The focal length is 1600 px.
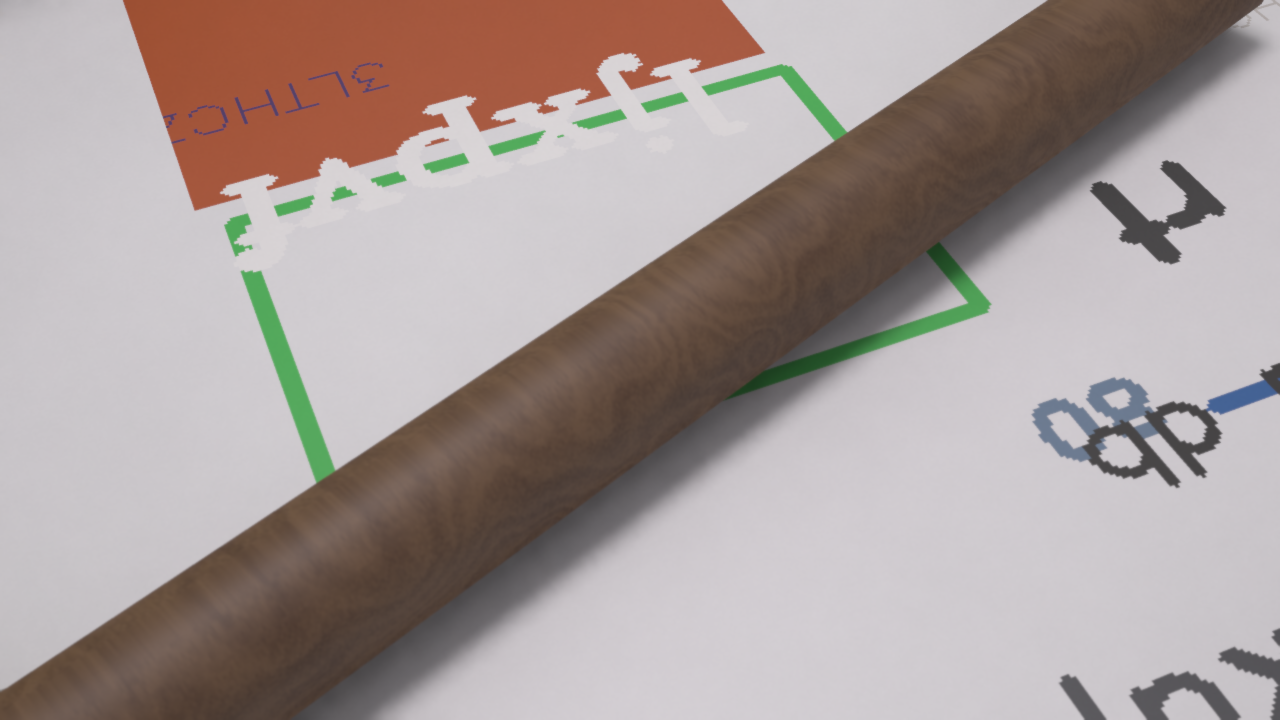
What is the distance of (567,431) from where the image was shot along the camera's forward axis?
22.9 centimetres

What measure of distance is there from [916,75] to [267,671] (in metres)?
0.184

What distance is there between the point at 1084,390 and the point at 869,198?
0.154 ft

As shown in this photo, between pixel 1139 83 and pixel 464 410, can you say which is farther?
pixel 1139 83

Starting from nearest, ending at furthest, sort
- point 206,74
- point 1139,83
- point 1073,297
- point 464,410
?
point 464,410, point 1073,297, point 1139,83, point 206,74

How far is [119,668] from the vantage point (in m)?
0.199

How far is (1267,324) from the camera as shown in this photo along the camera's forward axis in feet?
0.885

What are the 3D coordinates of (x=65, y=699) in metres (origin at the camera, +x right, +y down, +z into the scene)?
(-0.070, 0.042, 0.196)

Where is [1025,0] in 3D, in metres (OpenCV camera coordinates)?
(0.082, -0.076, 0.339)

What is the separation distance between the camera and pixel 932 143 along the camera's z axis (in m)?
0.268

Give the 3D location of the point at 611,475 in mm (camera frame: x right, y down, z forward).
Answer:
(-4, 17, 238)

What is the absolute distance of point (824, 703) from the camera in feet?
0.726

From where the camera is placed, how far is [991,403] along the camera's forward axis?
25.9 cm

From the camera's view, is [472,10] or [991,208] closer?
[991,208]

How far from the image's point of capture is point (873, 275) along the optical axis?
0.262 m

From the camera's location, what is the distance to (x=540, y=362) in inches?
9.20

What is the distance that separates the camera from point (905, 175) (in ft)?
0.865

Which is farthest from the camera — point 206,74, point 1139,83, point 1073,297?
point 206,74

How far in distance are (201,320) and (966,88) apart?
13.9cm

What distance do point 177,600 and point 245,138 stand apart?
0.134 metres

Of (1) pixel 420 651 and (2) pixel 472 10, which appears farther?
(2) pixel 472 10

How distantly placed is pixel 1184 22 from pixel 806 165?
0.287 ft
